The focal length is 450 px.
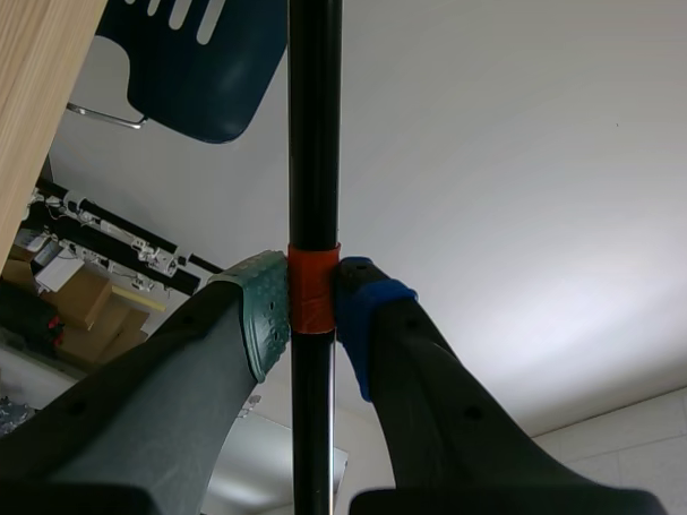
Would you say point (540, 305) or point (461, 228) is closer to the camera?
point (461, 228)

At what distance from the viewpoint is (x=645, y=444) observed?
156.3 cm

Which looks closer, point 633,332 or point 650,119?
point 650,119

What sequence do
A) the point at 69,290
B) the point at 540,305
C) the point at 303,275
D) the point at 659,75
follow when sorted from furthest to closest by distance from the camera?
the point at 69,290 → the point at 540,305 → the point at 659,75 → the point at 303,275

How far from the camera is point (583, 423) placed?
6.227 ft

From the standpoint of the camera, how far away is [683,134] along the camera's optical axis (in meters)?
0.919

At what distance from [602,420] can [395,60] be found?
5.548 feet

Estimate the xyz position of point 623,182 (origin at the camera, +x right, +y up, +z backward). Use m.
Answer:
(0.677, 0.181, -1.045)

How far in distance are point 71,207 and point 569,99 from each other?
3.594ft

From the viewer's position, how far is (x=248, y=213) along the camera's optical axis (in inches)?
59.81

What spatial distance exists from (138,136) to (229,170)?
301 millimetres

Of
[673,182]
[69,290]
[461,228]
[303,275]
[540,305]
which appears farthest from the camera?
[69,290]

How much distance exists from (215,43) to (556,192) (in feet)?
2.862

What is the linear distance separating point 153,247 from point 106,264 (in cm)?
33.8

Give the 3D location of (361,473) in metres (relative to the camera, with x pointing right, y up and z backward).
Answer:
(0.099, -1.180, -2.401)

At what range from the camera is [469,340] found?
1.715m

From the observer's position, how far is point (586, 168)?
104.2cm

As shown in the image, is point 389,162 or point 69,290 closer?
point 389,162

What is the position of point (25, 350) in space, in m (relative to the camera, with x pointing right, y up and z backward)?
(-1.528, -0.447, -2.141)

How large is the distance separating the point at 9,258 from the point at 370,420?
6.298 feet

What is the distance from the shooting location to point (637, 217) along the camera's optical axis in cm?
110.9

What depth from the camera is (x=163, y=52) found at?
84.9 cm

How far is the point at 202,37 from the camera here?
87.6 centimetres
